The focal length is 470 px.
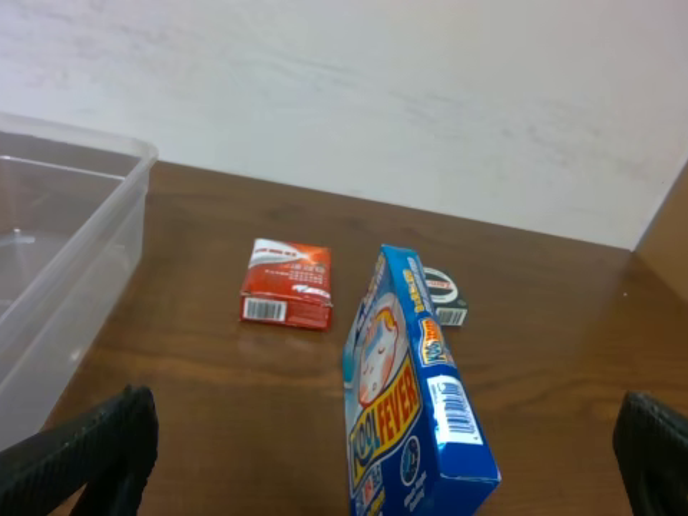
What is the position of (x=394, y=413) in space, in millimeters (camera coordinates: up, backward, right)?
(-78, -231, 26)

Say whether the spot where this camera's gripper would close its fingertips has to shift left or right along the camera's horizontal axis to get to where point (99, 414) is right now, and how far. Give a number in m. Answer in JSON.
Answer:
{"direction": "left", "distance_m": 0.050}

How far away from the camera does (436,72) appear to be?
0.541m

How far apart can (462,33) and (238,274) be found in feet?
1.205

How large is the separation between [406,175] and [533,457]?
0.388 meters

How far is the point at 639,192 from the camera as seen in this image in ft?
2.103

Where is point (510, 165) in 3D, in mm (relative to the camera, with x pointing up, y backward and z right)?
(124, -608, 226)

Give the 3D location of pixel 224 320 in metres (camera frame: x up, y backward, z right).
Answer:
(-0.049, -0.371, -0.092)

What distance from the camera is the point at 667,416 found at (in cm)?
7.4

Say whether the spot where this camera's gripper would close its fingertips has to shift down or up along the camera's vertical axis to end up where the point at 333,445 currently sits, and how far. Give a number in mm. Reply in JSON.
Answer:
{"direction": "down", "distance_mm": 83}

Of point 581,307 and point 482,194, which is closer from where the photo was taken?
point 581,307

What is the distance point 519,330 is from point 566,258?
0.753 feet

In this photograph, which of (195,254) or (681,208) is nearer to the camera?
(195,254)

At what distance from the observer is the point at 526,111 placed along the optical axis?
57.0 cm

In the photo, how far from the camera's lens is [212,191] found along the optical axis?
21.78 inches

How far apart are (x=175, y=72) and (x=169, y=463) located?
0.425m

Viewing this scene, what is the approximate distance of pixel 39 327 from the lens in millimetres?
235

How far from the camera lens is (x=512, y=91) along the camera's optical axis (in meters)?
0.556

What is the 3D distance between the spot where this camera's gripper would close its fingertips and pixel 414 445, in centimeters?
11.6

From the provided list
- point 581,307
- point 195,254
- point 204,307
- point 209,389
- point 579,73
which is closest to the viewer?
point 209,389

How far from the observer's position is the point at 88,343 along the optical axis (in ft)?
1.046

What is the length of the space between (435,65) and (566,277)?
0.309 m

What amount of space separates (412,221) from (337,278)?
0.189m

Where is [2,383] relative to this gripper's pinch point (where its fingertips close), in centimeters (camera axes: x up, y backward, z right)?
(-1.9, -11.4, -15.2)

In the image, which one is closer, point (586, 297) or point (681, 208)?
point (586, 297)

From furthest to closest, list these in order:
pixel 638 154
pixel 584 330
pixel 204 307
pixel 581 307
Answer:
pixel 638 154 → pixel 581 307 → pixel 584 330 → pixel 204 307

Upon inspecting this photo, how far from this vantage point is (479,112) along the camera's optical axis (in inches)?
22.37
